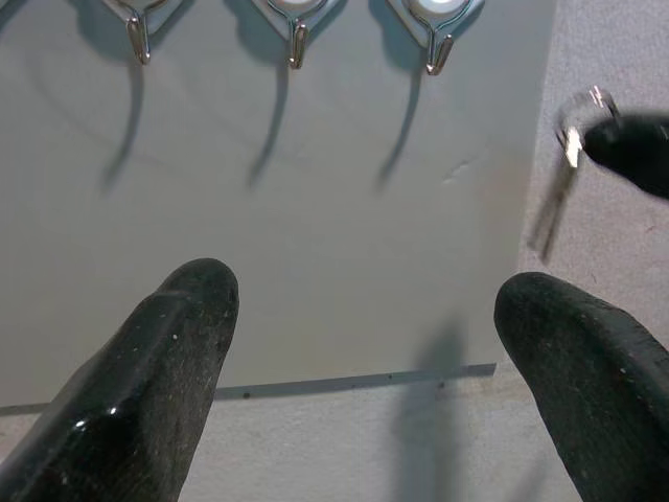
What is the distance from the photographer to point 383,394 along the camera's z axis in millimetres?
254

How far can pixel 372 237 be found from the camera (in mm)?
217

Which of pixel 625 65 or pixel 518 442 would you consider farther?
pixel 518 442

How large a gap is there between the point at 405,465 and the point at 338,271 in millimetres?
147

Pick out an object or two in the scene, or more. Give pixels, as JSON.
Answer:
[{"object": "key", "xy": [570, 142]}]

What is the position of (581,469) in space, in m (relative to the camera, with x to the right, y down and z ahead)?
(0.041, 0.037, 0.071)

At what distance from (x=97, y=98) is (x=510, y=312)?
181 millimetres

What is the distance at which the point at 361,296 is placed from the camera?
0.746 feet

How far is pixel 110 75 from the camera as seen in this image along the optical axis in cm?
17.7

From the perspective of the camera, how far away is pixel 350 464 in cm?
26.7

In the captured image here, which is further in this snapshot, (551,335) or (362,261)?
(362,261)

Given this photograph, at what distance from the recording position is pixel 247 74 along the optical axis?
186 mm

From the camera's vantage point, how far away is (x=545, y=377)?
0.082 metres

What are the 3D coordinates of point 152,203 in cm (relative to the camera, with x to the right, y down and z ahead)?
(-8.6, -2.1, 19.5)

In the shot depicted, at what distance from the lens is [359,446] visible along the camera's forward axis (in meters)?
0.264

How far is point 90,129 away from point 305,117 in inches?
3.66

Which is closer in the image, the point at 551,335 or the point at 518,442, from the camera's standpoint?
the point at 551,335

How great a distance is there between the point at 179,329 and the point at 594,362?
67 millimetres
